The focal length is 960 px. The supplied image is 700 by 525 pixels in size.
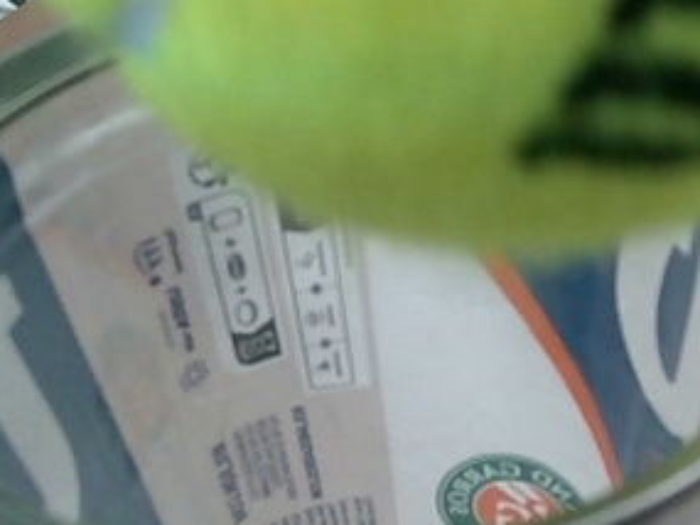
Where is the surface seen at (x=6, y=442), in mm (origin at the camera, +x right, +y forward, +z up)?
(-43, 125, -23)

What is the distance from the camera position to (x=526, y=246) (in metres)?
0.071

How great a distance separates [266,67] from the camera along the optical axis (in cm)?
6.4

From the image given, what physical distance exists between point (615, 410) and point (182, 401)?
2.68 inches

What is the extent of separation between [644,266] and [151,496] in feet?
0.279

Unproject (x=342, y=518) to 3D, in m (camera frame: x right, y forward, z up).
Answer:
(-0.001, 0.176, -0.048)

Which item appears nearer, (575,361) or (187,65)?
(187,65)

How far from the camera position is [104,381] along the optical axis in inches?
5.59

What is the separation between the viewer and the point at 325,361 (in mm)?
161

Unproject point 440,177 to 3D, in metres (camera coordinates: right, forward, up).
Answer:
(0.006, 0.067, 0.006)

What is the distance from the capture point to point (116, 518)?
5.78 inches

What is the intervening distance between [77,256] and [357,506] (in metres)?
0.072

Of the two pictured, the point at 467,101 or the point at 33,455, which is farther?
the point at 33,455

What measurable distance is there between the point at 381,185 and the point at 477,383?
9.7cm

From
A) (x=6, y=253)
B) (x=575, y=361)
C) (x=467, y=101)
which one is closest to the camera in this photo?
(x=467, y=101)

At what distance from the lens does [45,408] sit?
0.133 meters

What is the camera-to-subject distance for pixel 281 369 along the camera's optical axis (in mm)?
159

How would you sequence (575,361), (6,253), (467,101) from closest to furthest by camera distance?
1. (467,101)
2. (6,253)
3. (575,361)

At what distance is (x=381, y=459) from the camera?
0.560ft

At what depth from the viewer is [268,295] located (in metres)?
0.152

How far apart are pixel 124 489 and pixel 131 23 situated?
9.7cm

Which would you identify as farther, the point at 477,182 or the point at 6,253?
the point at 6,253
